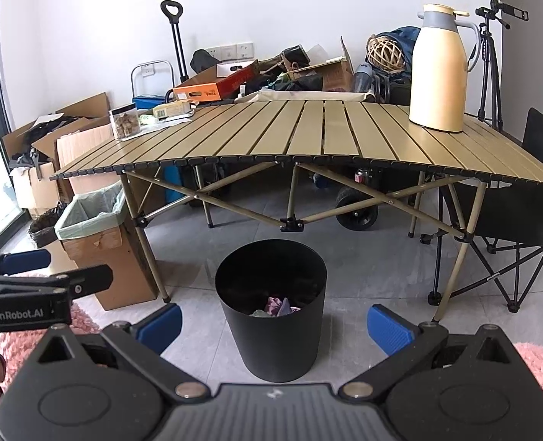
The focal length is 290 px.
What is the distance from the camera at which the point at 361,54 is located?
122.3 cm

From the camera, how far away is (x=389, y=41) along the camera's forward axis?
3.423 ft

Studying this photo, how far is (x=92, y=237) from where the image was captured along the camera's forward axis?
67.3 centimetres

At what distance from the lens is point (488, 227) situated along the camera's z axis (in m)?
0.598

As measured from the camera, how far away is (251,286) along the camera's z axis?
68.0 cm

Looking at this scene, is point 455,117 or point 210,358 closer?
point 455,117

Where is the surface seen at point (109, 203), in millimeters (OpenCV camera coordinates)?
(-554, -66, 862)

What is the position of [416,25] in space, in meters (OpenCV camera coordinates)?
(0.727, -1.017, 1.059)

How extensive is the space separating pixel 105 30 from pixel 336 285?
1934 mm

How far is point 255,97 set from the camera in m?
0.947

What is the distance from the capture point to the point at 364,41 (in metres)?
1.181

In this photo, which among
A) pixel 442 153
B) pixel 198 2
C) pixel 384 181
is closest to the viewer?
pixel 442 153

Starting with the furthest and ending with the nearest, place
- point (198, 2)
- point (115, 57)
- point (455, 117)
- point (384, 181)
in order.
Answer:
point (115, 57), point (198, 2), point (384, 181), point (455, 117)

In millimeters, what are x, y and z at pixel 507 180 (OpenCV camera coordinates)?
(403, -77, 359)

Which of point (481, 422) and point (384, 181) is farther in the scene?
point (384, 181)

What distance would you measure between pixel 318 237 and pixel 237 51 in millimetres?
1066

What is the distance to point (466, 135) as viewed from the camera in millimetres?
543

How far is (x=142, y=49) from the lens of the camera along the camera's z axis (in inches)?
53.07

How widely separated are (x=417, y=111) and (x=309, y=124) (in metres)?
0.270

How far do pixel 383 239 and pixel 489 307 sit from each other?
484 mm

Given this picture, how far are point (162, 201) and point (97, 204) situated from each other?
21.33 inches

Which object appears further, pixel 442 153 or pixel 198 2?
pixel 198 2

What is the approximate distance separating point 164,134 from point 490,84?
1576mm
